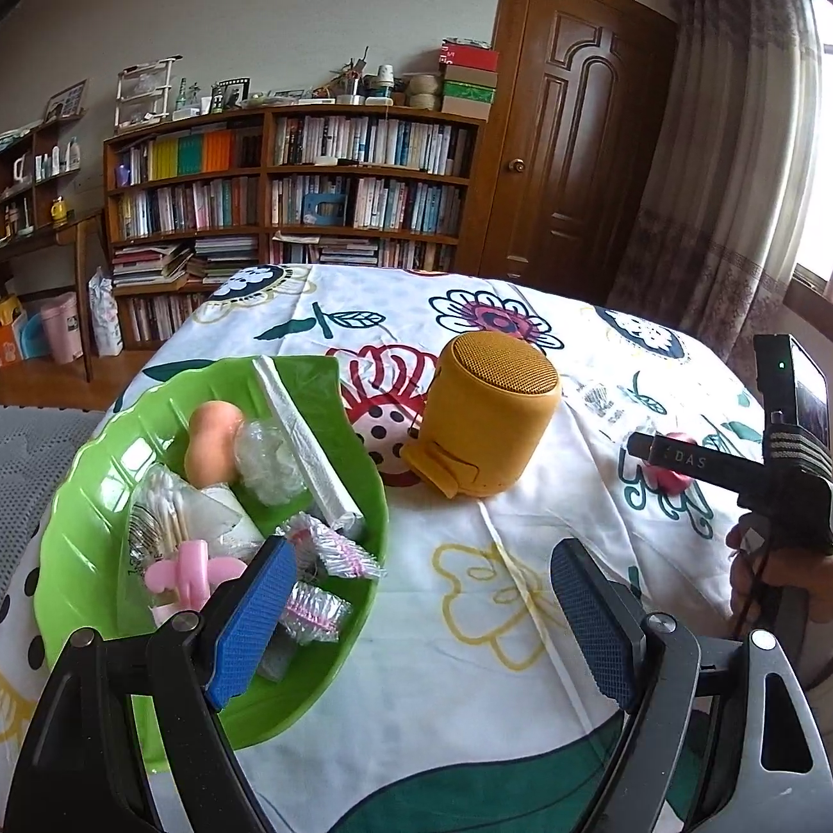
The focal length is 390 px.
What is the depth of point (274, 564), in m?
0.098
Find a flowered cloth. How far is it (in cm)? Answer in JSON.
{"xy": [464, 712], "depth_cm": 14.3}
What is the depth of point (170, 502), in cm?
14.4
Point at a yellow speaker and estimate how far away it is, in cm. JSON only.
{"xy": [493, 395], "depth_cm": 18.7}
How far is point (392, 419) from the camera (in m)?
0.280
